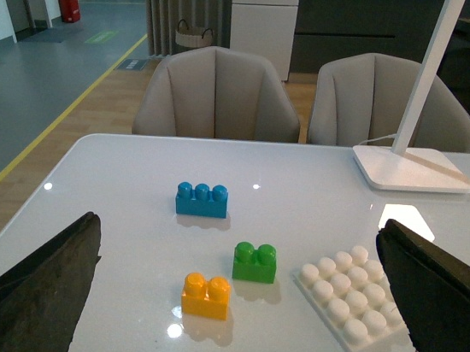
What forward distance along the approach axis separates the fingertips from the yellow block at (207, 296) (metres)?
0.219 metres
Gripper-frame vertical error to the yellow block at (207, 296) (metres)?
0.317 metres down
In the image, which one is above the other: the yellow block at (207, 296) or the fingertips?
the fingertips
